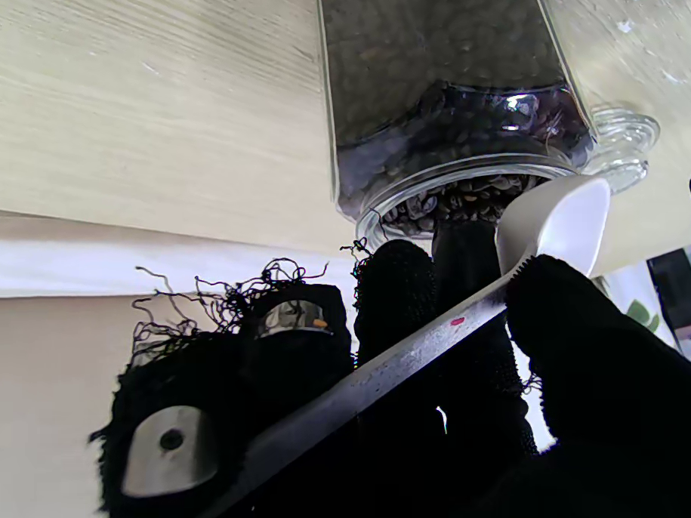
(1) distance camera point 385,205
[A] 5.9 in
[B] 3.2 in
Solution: [A] 5.9 in
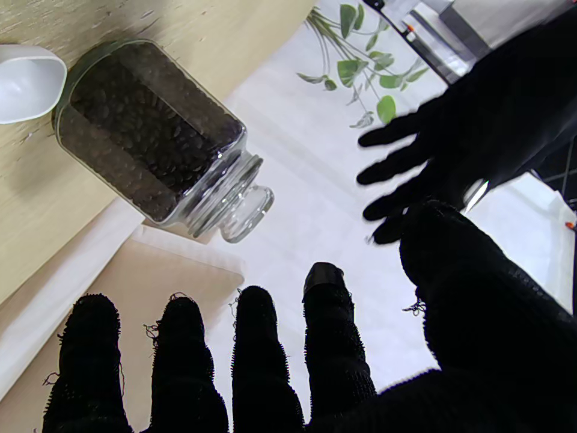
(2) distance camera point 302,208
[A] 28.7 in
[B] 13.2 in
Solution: [A] 28.7 in
